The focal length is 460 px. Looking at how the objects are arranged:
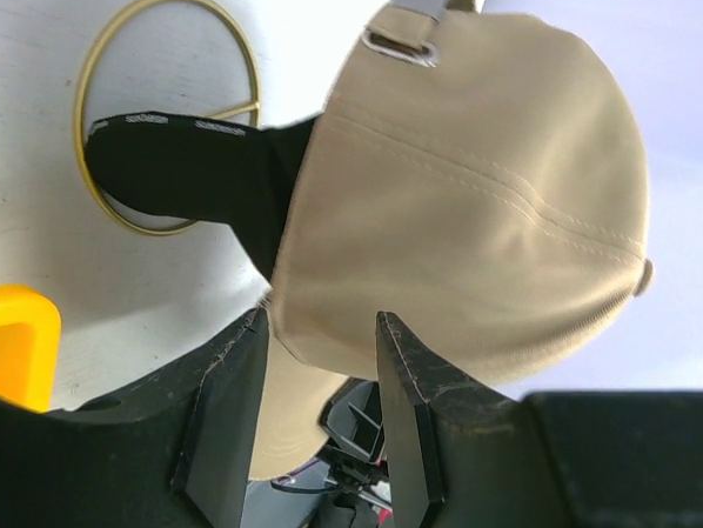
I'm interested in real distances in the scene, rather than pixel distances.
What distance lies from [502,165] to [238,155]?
0.107m

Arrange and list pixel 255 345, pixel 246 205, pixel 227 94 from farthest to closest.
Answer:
pixel 227 94 > pixel 246 205 > pixel 255 345

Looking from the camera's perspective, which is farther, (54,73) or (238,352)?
(54,73)

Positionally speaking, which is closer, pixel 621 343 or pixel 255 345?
pixel 255 345

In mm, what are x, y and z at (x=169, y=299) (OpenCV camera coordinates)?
(-132, 26, 332)

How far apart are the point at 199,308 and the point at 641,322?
2.399ft

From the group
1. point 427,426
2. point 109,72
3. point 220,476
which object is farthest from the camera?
point 109,72

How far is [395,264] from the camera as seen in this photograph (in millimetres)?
158

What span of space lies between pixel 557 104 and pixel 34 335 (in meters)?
0.208

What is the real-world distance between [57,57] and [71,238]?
9.0 centimetres

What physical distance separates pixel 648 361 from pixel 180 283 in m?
0.778

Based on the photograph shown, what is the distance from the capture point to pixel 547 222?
6.08 inches

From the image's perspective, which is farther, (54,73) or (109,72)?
(109,72)

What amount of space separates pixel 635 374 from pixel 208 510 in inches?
34.80

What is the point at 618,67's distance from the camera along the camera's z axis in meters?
0.739

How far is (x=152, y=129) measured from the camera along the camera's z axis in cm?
21.0

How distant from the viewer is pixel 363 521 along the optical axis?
101.1 cm

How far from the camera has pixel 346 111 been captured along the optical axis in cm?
14.5

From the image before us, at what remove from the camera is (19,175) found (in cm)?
20.7

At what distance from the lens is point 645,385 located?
2.572 feet

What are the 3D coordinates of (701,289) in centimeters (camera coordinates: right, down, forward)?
(55.0, 4.1, 73.4)

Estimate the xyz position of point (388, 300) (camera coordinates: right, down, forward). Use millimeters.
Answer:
(13, 13, 164)

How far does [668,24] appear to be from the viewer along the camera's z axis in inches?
27.89
